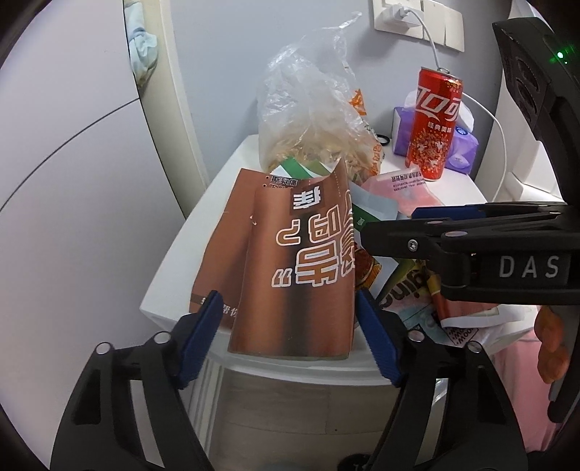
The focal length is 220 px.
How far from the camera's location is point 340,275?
0.129 meters

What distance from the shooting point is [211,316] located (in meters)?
0.094

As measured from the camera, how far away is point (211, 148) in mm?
404

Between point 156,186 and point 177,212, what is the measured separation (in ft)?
0.289

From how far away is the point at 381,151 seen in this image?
218 mm

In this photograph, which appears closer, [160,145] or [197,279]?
[197,279]

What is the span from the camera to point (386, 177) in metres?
0.199

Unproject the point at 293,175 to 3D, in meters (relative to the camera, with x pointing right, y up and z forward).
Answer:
(0.004, 0.056, 0.202)

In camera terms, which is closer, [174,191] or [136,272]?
[136,272]

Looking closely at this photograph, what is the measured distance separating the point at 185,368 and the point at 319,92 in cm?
25.3

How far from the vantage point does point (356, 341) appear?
0.417 feet

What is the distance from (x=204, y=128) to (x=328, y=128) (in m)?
0.276

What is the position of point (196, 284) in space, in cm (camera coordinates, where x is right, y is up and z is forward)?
(-7.0, -3.7, 15.7)

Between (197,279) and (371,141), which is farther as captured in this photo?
(371,141)

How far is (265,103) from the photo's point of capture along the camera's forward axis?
225mm

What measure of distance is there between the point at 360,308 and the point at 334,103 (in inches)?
7.69

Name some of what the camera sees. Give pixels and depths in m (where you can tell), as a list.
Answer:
- brown snack pouch [290, 272]: 0.150 m
- wall socket [380, 23]
- white bedside table [181, 261]: 0.184 m

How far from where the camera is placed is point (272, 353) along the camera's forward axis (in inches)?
4.62
